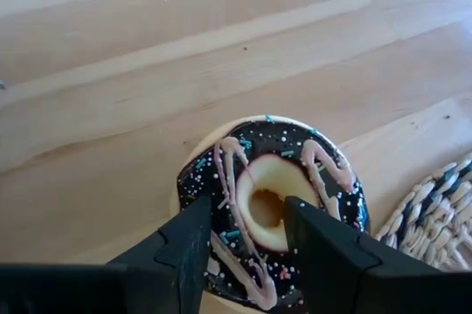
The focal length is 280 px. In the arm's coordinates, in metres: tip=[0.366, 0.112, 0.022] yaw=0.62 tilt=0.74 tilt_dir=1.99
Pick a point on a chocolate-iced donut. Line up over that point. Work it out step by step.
Chocolate-iced donut: pixel (266, 160)
Spot straight below the gripper: (239, 209)
Gap right in the image ≈ 0.010 m
Gap up in the image ≈ 0.020 m
Image right, in the arm's axes = (cos(yaw), sin(yaw)) = (cos(0.62), sin(0.62)) = (0.814, 0.581)
Image up, in the arm's axes = (-sin(yaw), cos(yaw)) = (-0.581, 0.814)
Move = gap right × image right + gap up × image up = 0.010 × (0.814, 0.581) + 0.020 × (-0.581, 0.814) = (-0.003, 0.022) m
Target = tip + move = (0.366, 0.112) + (-0.003, 0.022) = (0.363, 0.134) m
Length of the move = √((-0.003)² + 0.022²) = 0.022 m
Lined up to begin with (within 0.02 m)? 0.022 ≥ 0.02, so no
